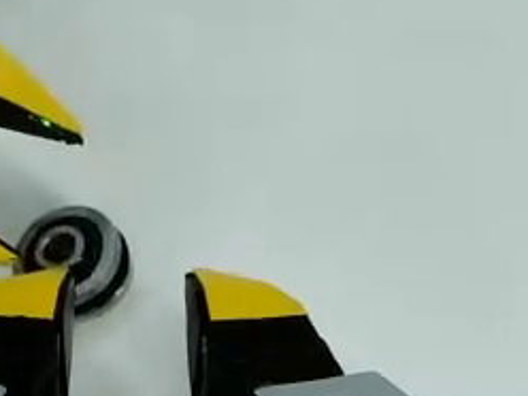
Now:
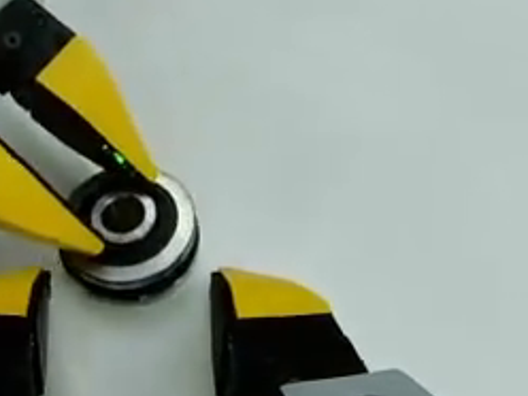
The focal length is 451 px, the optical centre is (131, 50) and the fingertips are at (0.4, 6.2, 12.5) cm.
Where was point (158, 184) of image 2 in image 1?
[85, 215]
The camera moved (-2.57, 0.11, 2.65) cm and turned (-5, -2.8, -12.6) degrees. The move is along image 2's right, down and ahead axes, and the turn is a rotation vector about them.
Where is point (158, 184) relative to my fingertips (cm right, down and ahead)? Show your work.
In image 1: (85, 215)
Lens distortion: small
With the camera's turn undone = (85, 215) rotated by (5, 2.8, 12.6) degrees = (78, 160)
Shift in x = 78 - 158 = -80 px
Pixels from centre = 78 - 131 = -53 px
Depth = (focal length * move right - pixels from centre * move ahead) / shift = (451 * (-2.57) - (-53) * 2.65) / (-80) = (-1159.07 - (-140.45)) / (-80) = -1018.62 / (-80) = 12.7 cm
Right of the camera = (x - centre x) * depth / focal length = (158 - 131) * 12.7 / 451 = 0.8 cm
Down from the camera = (y - centre y) * depth / focal length = (184 - 50) * 12.7 / 451 = 3.8 cm
From the fingertips = (right, down, depth) - fingertips = (0.8, 3.8, 12.7) - (0.4, 6.2, 12.5) = (0.4, -2.4, 0.2) cm
Would closing now pinch that exact spot? no
